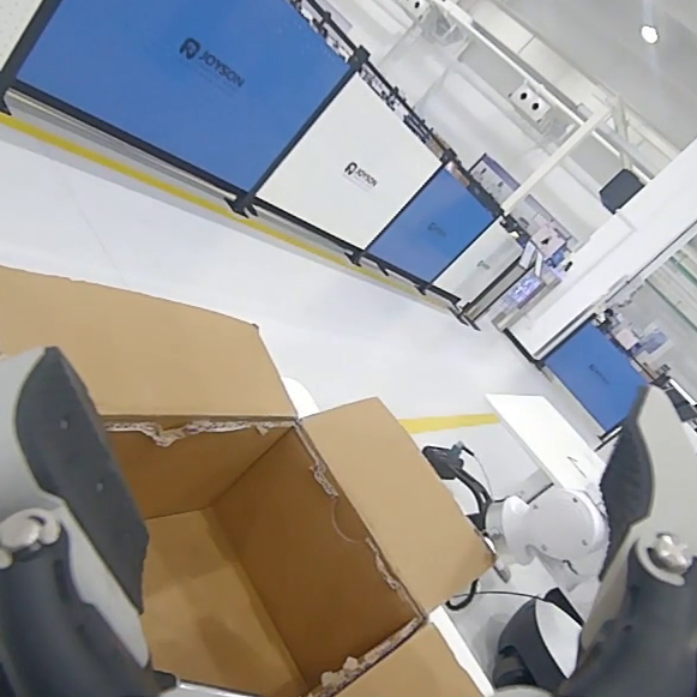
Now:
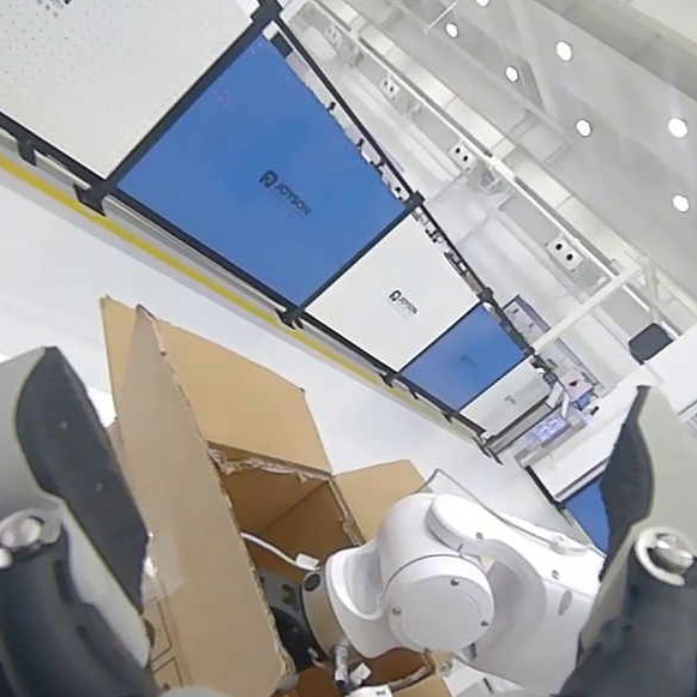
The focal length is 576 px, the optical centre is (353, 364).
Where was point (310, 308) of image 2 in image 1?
[261, 193]
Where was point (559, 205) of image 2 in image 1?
[521, 49]
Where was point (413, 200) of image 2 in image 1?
[357, 58]
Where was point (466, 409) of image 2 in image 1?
[439, 280]
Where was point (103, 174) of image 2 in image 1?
out of view
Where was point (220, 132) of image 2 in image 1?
out of view
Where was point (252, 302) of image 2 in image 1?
[197, 193]
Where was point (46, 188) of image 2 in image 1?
out of view
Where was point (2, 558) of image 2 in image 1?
on the gripper
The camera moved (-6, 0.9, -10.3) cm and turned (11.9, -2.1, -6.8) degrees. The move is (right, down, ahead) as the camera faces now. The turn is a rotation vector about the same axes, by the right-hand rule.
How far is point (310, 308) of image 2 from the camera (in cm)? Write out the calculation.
Same point in image 1: (261, 193)
Lens distortion: small
With the camera's turn undone = (261, 193) rotated by (-11.9, 2.1, 6.8) degrees = (299, 310)
Parallax in x = 299 - 310 = -11 px
Pixels from centre = 299 - 353 = -54 px
Depth = (focal length × move right - pixels from centre × move ahead) / parallax = (576 × (-6) - (-54) × (-10.3)) / (-11) = (-3456 - 556.2) / (-11) = -4012.2 / (-11) = 364.7 cm
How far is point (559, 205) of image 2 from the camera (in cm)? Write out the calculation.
Same point in image 1: (521, 49)
Lens distortion: small
With the camera's turn undone = (521, 49) rotated by (-11.9, 2.1, 6.8) degrees = (557, 208)
Parallax in y = 208 - 205 = 3 px, too small to triangulate
Depth ≈ 668.6 cm
